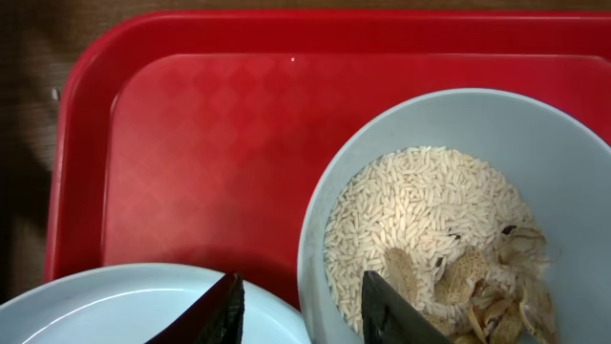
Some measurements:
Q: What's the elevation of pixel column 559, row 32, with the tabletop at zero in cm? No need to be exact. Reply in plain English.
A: It's 0cm up.
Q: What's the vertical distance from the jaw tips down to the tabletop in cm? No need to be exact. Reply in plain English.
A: I'd estimate 5cm.
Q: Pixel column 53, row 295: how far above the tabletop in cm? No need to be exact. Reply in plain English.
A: Its height is 2cm.
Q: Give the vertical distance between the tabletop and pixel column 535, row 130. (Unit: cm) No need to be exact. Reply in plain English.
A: It's 2cm up.
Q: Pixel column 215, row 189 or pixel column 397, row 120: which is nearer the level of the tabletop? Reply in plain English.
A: It's pixel column 215, row 189.
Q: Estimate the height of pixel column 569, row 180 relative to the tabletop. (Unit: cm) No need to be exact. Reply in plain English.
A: Its height is 2cm.
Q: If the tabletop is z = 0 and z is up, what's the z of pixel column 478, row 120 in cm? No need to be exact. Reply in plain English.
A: It's 2cm up.
